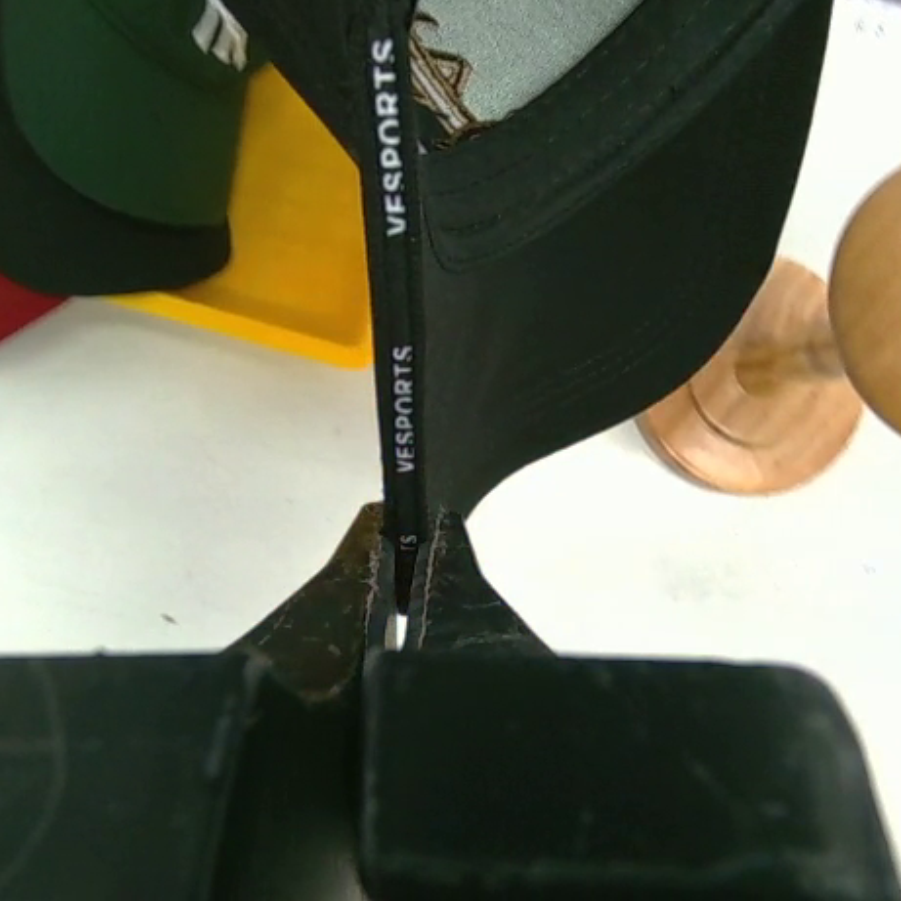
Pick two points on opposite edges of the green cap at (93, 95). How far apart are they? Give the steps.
True size ≈ 11.9 cm
Edges: (8, 95), (243, 95)
Size in the image = 243 - 8 = 235 px
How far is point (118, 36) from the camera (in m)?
0.34
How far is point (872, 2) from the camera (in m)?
0.53
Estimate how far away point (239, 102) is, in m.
0.42
